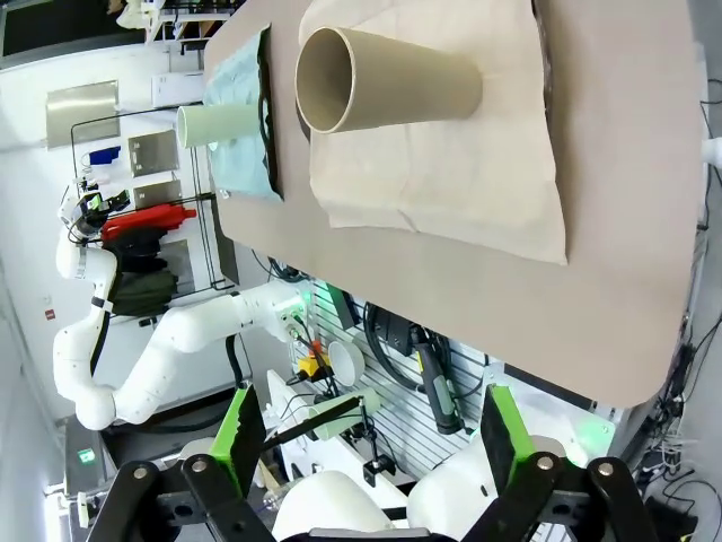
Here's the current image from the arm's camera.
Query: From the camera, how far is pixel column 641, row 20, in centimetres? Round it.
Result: Approximately 21cm
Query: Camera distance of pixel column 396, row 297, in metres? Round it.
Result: Approximately 0.57m
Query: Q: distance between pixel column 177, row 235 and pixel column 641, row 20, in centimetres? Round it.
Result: Approximately 460cm
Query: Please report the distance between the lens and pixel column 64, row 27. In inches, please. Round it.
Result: Approximately 114in
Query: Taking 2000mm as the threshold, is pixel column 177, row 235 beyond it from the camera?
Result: Yes
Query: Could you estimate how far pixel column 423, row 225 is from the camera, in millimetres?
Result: Approximately 476mm
